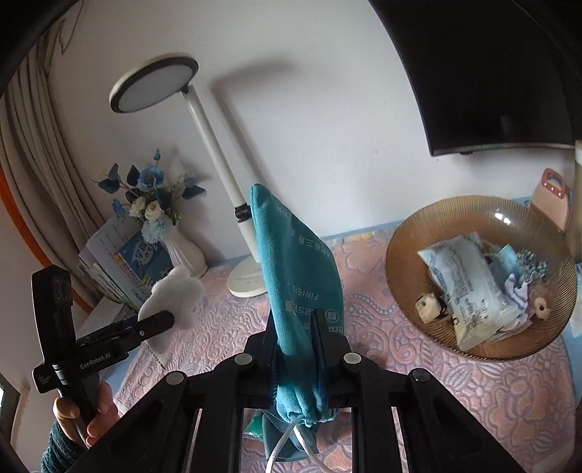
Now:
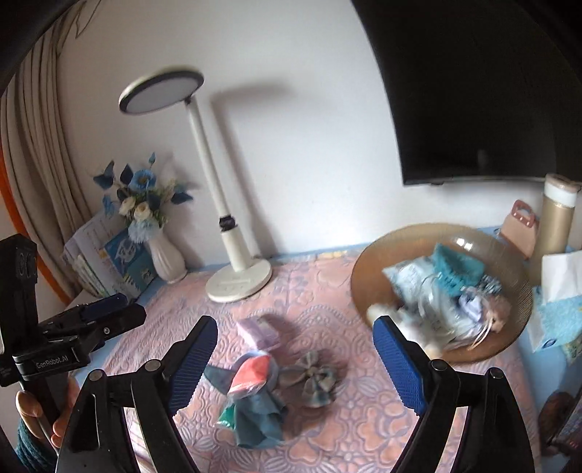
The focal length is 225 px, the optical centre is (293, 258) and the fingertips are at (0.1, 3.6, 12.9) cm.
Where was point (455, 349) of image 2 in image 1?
[501, 341]
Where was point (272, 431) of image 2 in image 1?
[304, 442]
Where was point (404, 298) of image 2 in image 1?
[445, 283]
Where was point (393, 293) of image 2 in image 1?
[431, 278]
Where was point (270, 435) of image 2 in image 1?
[302, 447]
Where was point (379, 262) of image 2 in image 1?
[414, 243]
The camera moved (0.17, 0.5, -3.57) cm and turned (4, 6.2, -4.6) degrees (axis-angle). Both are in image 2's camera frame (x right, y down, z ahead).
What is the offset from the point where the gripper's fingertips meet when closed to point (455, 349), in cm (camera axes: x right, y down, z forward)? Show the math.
Same point in image 1: (501, 341)
Lens distortion: too large to triangulate
Estimated depth ≈ 19.9 cm
Right of the camera ≈ 19.3 cm
Down from the camera ≈ 10.8 cm
Offset = (right, down, depth) - fingertips = (19.3, 10.8, 19.9) - (0.1, 3.6, 12.9) = (19.2, 7.2, 7.0) cm
Between the fingers? no
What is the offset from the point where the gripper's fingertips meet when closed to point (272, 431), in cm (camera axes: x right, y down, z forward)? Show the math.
Same point in image 1: (304, 442)
Lens distortion: too large to triangulate
Estimated depth ≈ 17.8 cm
Right of the camera ≈ -2.1 cm
Down from the camera ≈ 17.6 cm
Offset = (right, down, depth) - fingertips = (-2.1, 17.6, 17.8) - (0.1, 3.6, 12.9) = (-2.2, 14.0, 4.9) cm
Between the fingers? no
